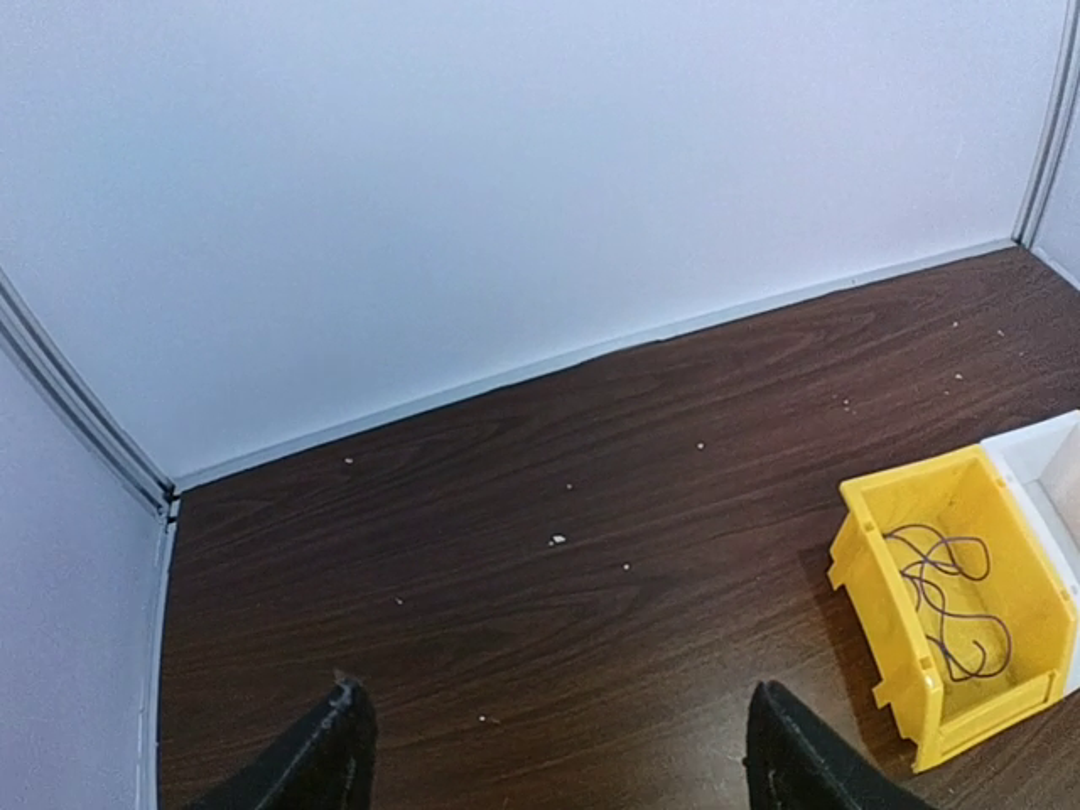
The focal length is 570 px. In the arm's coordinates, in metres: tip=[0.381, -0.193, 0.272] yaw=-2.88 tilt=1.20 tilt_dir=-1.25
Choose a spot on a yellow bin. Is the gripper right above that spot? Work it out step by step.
Yellow bin: at (954, 493)
Spot straight below the gripper: below the picture
Gap right in the picture ≈ 0.256 m
Gap up in the picture ≈ 0.175 m
Picture right, in the arm's axes = (cos(yaw), sin(yaw)) = (cos(-2.88), sin(-2.88)) = (-0.966, -0.259)
Picture up, in the arm's axes = (-sin(yaw), cos(yaw)) = (0.259, -0.966)
Move = gap right × picture right + gap up × picture up = 0.256 × (-0.966, -0.259) + 0.175 × (0.259, -0.966) = (-0.202, -0.235) m
Target = tip + move = (0.381, -0.193) + (-0.202, -0.235) = (0.179, -0.428) m
Distance to move = √((-0.202)² + (-0.235)²) = 0.310 m
Lined up (within 0.02 m)? 0.310 ≥ 0.02, so no
